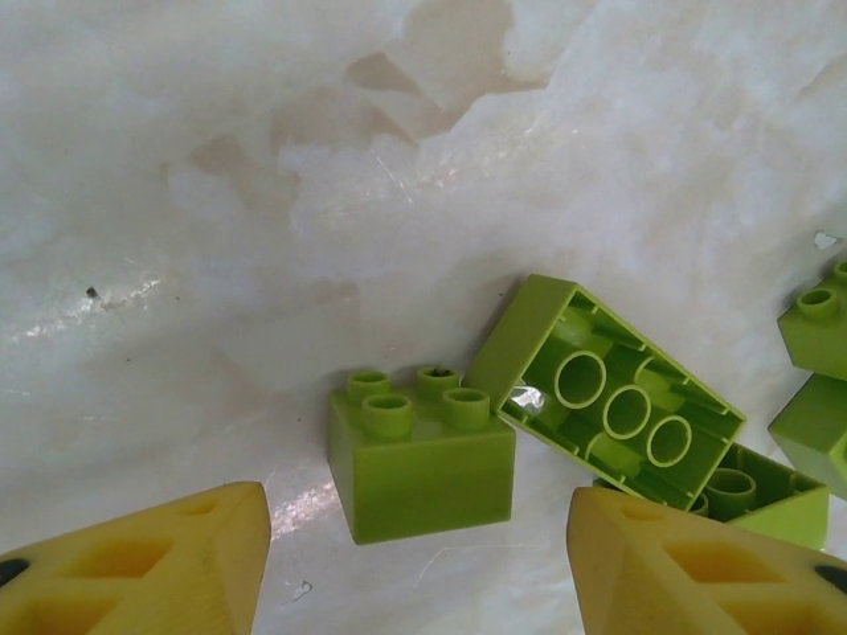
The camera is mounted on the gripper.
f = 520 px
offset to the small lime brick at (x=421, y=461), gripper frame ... 0 cm to the right, 1 cm up, 0 cm forward
